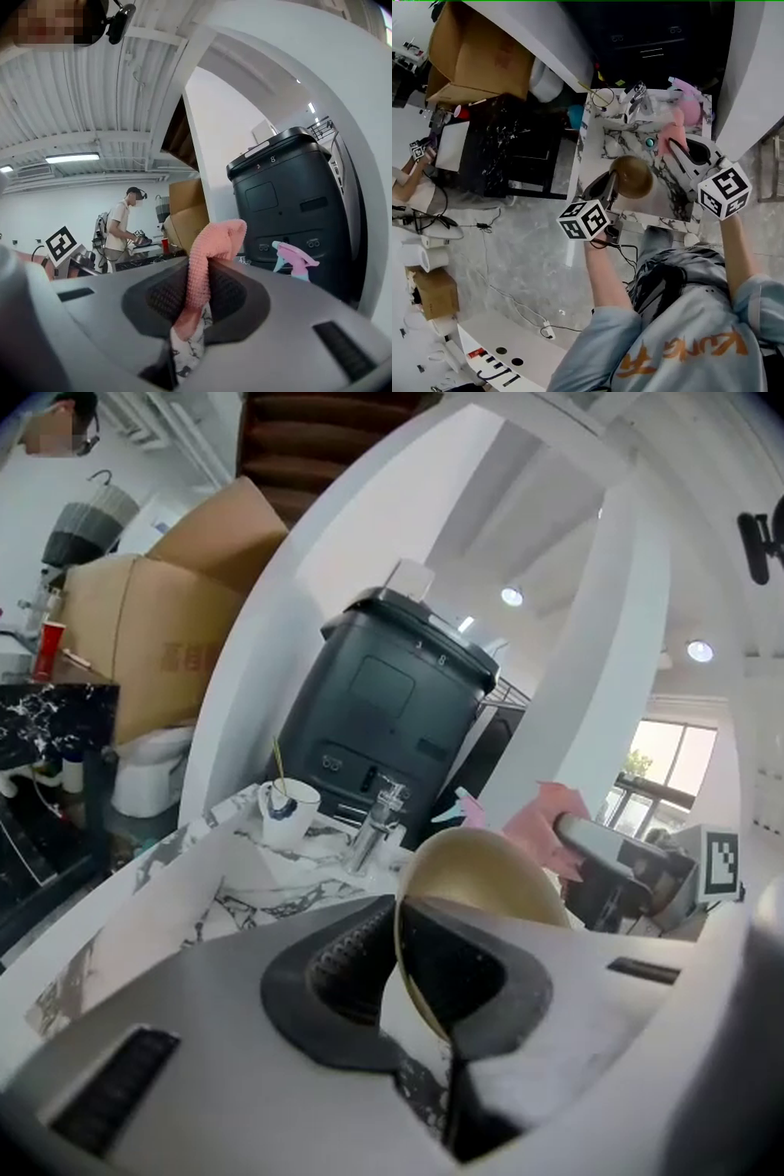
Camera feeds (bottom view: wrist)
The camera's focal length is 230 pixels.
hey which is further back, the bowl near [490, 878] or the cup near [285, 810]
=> The cup
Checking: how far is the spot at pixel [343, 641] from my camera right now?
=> About 56.2 centimetres
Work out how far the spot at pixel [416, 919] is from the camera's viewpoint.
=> About 9.1 centimetres
